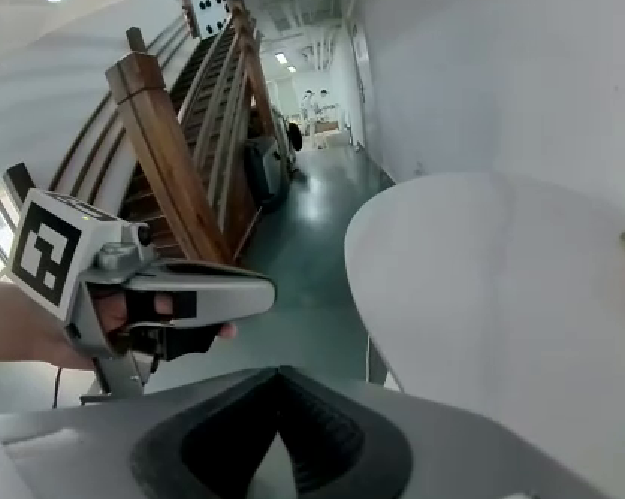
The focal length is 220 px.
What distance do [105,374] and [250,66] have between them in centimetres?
306.1

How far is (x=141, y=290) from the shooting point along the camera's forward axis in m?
0.118

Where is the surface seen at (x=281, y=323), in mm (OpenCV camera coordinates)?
(-162, 406, 1192)

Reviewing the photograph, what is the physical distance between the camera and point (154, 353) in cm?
14.3

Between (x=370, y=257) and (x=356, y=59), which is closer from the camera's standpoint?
(x=370, y=257)

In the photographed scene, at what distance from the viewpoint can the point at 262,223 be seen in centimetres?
220.0

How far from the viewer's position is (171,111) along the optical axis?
725 mm

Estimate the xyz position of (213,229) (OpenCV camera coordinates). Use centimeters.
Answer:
(-47.2, -10.0, 101.3)

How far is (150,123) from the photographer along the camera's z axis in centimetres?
65.3

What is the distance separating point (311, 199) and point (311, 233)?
0.731 meters

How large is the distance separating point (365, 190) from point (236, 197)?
1.385 metres

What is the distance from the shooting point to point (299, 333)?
1.116 meters

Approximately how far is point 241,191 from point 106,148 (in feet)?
5.118

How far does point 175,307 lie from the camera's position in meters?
0.128

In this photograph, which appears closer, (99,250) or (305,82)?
(99,250)

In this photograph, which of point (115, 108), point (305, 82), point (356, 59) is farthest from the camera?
point (305, 82)

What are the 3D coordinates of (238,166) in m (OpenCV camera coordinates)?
(-0.621, -0.722, 1.817)

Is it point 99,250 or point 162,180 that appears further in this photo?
point 162,180

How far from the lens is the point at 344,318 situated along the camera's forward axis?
3.774 ft

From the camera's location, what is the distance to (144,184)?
6.175 ft

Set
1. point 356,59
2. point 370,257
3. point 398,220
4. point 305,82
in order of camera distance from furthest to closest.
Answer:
point 305,82 → point 356,59 → point 398,220 → point 370,257

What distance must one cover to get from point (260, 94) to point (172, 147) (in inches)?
84.94

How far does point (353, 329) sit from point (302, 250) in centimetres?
80.0
